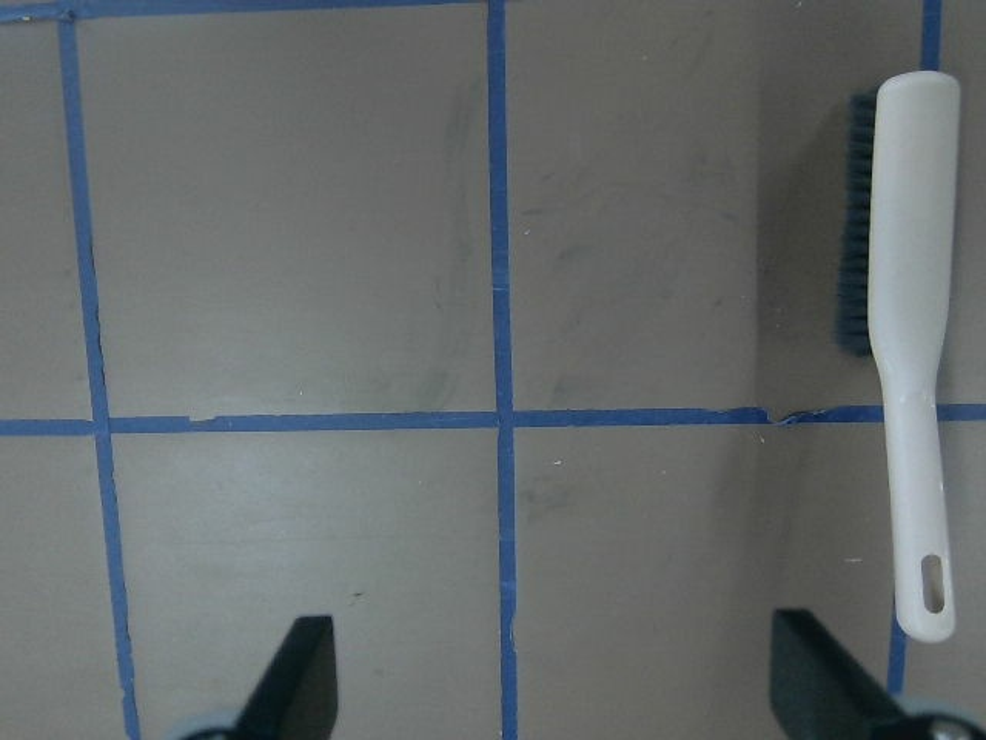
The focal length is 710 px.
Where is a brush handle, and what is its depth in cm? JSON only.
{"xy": [915, 142], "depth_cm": 34.4}
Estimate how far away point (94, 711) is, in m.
0.463
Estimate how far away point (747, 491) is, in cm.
42.7
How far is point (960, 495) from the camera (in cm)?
42.4
